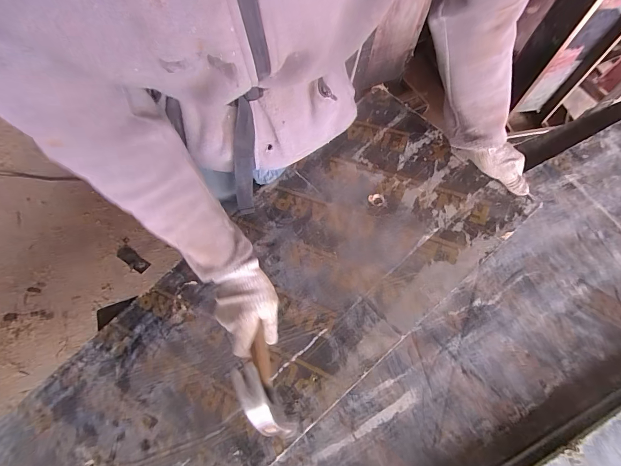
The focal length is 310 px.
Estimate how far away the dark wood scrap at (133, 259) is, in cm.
140.5
